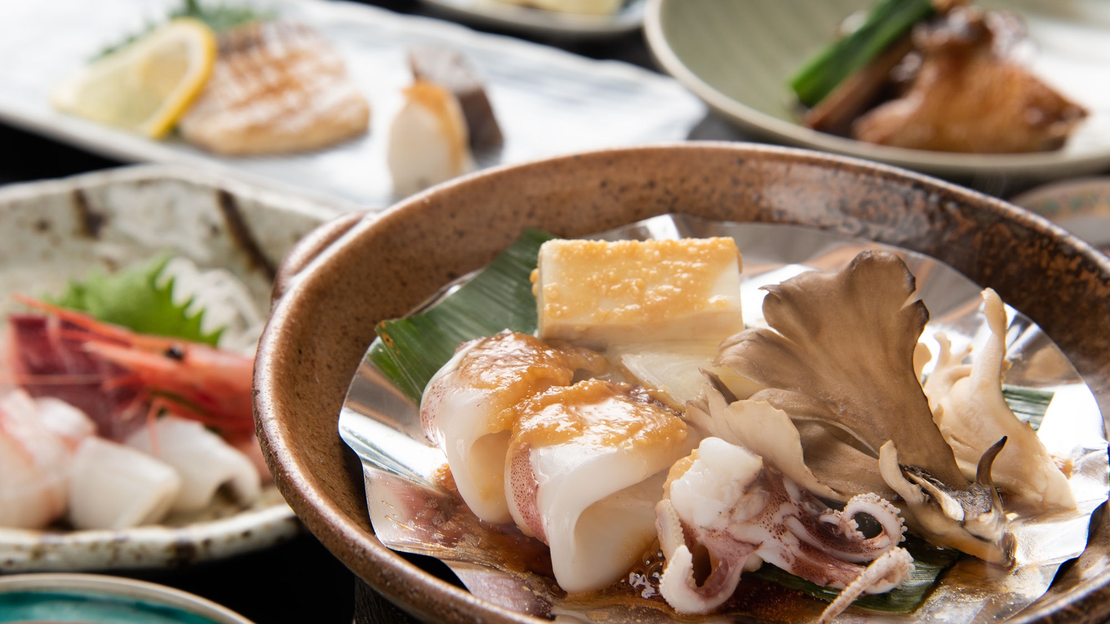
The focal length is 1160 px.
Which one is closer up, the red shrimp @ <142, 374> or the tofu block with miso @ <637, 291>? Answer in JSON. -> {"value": "tofu block with miso"}
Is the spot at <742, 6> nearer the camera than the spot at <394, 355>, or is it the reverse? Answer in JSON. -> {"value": "spot at <394, 355>"}
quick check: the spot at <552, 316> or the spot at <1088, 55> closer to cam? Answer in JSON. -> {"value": "spot at <552, 316>"}
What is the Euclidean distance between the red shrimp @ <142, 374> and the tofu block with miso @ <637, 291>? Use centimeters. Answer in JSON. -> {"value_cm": 20.4}
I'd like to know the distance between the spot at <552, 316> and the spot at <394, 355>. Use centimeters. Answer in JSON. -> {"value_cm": 3.5}
